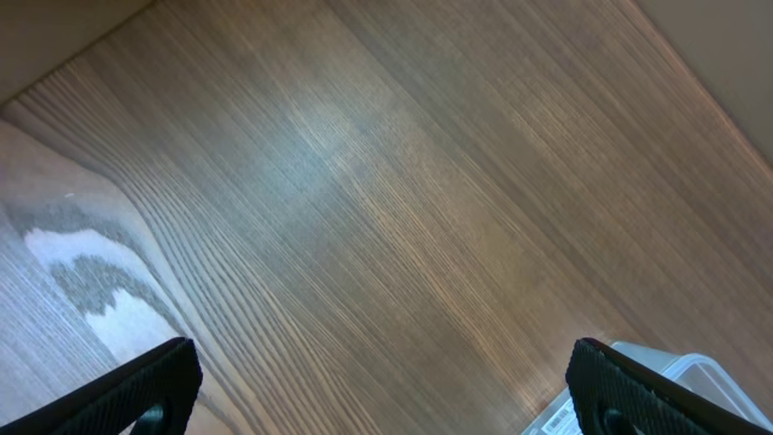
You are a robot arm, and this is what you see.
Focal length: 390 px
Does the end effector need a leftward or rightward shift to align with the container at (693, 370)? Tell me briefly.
Confirmed: right.
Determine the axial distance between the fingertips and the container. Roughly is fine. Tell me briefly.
Roughly 16cm.
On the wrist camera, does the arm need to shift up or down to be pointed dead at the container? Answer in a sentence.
Move the hand down.
